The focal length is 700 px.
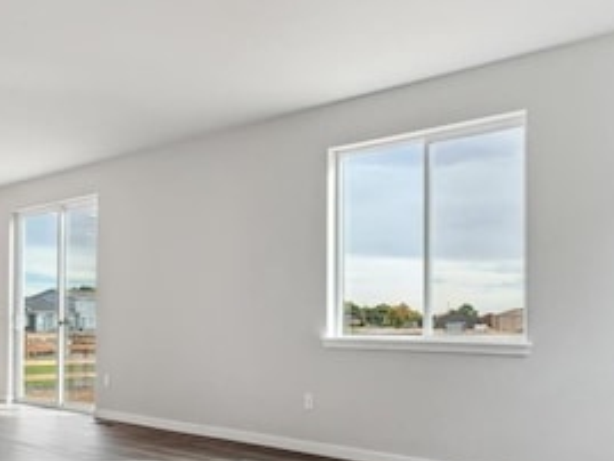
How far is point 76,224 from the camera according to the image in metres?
7.65

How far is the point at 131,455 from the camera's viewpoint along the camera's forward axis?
502cm

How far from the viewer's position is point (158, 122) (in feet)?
19.2

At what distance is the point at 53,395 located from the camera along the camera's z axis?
7.68 m

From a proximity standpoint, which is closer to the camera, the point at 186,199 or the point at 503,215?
the point at 503,215

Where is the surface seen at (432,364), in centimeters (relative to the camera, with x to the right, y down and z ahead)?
(82, 89, 467)

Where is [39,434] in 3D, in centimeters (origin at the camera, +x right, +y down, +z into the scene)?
(-232, 177, 577)

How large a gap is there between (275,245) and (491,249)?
1.76m

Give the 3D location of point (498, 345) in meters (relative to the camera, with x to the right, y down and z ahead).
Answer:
(1.16, 0.72, 4.37)

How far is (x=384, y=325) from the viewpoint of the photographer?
5.06 meters

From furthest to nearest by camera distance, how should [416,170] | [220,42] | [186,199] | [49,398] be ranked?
[49,398], [186,199], [416,170], [220,42]

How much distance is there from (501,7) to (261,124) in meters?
2.44

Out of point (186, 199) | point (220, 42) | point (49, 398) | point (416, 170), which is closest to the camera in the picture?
point (220, 42)

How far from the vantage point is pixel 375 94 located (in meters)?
5.24

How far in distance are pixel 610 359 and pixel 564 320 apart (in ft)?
1.07

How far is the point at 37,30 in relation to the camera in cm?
400

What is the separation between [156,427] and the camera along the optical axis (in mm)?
6300

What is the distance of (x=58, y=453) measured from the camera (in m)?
5.00

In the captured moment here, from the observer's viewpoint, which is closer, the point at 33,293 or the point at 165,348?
the point at 165,348

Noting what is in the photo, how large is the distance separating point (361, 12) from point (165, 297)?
3463 mm

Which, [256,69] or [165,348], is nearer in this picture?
[256,69]

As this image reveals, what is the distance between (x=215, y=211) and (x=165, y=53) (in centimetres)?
194

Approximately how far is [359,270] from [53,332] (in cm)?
421
